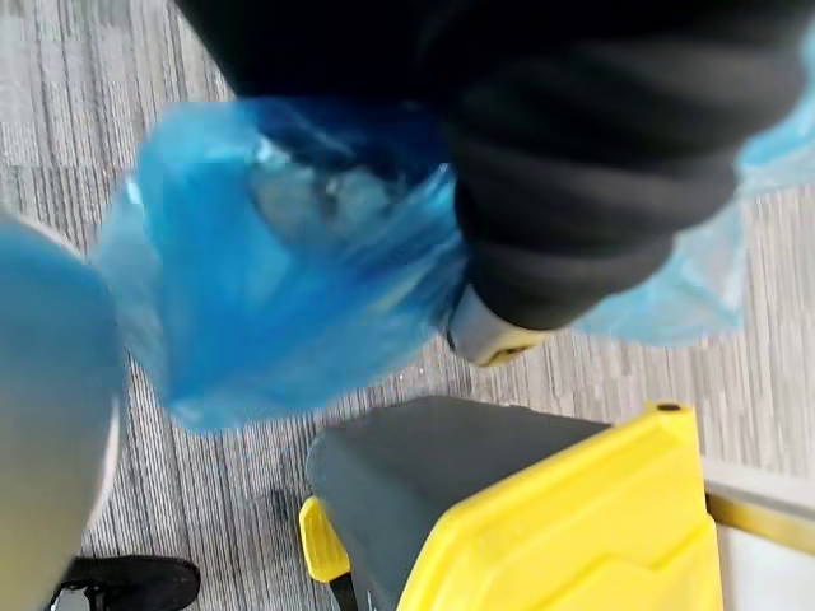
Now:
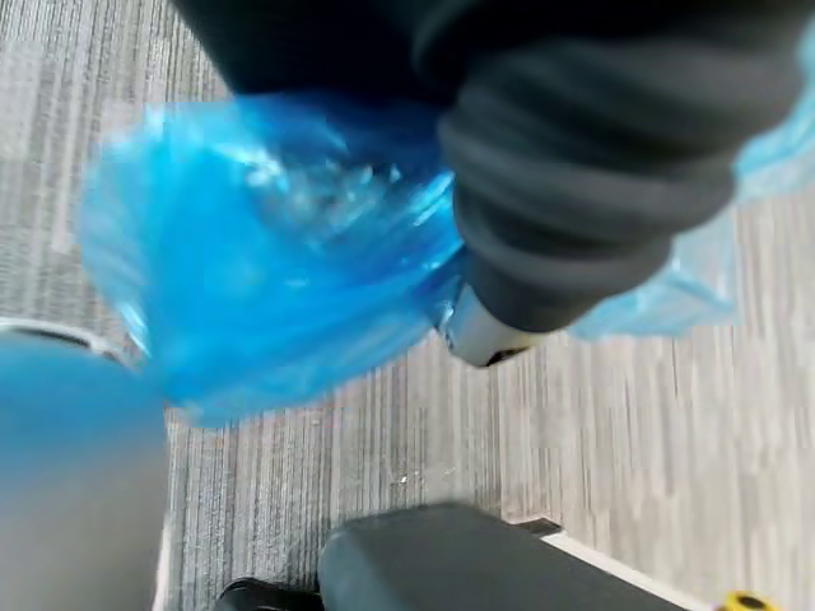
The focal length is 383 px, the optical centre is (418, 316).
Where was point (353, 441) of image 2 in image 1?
hidden
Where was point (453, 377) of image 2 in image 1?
hidden
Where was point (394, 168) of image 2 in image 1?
moved
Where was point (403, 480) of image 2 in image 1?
[379, 384]
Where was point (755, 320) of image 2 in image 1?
hidden
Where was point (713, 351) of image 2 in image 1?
hidden
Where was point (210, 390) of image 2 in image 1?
moved
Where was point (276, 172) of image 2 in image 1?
moved
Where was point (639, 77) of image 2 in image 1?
on the gripper
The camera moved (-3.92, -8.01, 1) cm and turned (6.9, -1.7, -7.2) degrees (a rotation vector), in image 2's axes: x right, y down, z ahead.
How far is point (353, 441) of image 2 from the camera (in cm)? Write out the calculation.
In image 1: hidden, so can't triangulate
Depth by eye ≈ 55.3 cm
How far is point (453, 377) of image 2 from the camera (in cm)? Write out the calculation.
In image 1: hidden, so can't triangulate
Depth by eye ≈ 64.3 cm
